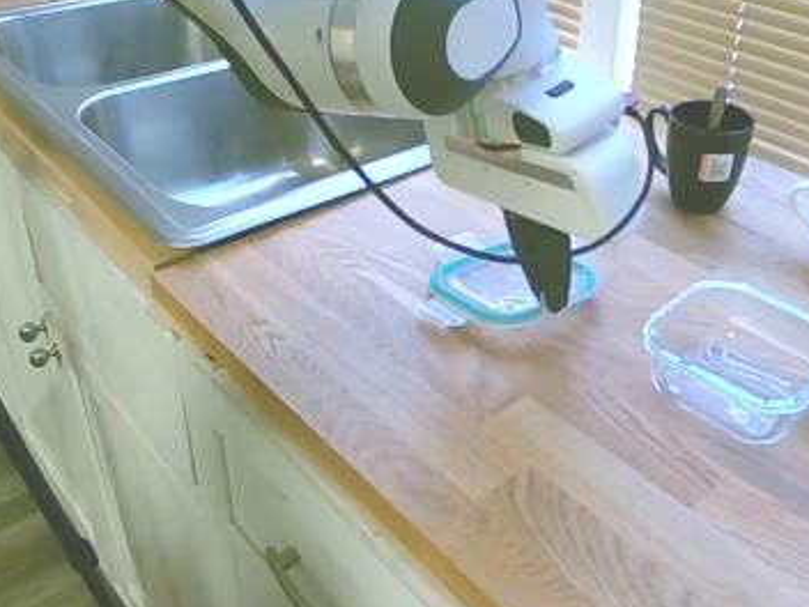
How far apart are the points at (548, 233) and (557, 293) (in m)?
0.066
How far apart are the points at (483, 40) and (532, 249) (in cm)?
23.0
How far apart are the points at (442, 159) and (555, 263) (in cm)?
12.4
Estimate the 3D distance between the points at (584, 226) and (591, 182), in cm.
4.8
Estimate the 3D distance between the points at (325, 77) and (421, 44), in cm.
7.2
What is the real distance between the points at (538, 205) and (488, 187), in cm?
5.7
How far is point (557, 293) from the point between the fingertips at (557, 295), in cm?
1.6
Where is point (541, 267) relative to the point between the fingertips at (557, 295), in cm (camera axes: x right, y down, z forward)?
-1.6, -2.4, -2.5
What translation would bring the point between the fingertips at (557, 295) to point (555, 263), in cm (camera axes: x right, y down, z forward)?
-0.7, -2.8, -3.6
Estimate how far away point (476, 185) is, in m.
0.707
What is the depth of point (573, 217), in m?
0.624
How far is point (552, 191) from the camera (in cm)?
62.9
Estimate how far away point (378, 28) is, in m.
0.498
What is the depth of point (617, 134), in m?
0.593
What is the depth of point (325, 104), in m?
0.562
